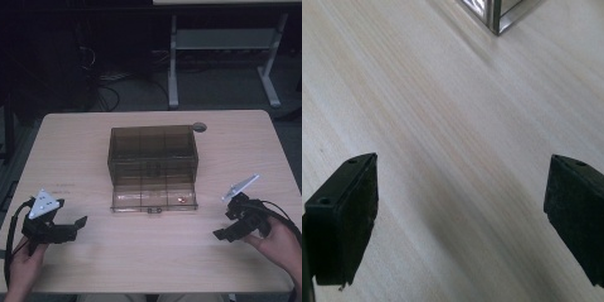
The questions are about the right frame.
- range to the drawer at pixel (496,15): 13.2 centimeters.
- distance from camera to the spot at pixel (513,77): 14.0 centimeters.
- distance camera to the spot at pixel (461,81): 14.2 centimeters.
